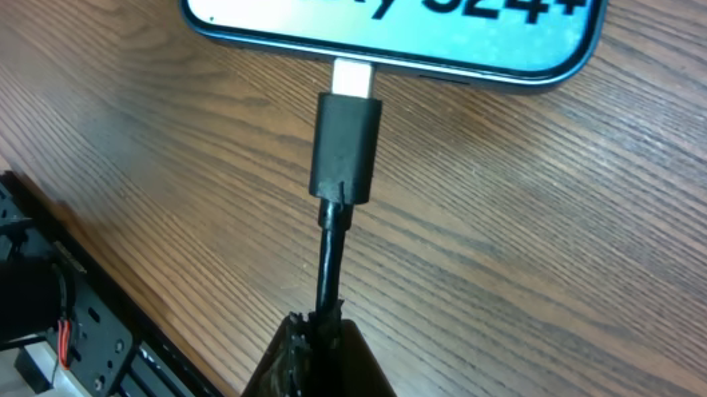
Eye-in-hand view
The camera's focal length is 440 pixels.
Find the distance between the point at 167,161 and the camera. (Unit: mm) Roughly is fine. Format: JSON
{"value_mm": 342}
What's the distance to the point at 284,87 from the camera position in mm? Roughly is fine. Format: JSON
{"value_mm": 301}
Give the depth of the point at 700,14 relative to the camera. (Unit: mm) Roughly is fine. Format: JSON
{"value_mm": 214}
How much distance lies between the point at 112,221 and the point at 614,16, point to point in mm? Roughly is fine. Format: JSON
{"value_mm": 390}
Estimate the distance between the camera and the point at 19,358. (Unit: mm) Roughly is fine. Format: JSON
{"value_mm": 1652}
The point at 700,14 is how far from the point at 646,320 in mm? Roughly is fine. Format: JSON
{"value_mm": 152}
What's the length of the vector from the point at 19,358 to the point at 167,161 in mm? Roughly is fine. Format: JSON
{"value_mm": 1878}
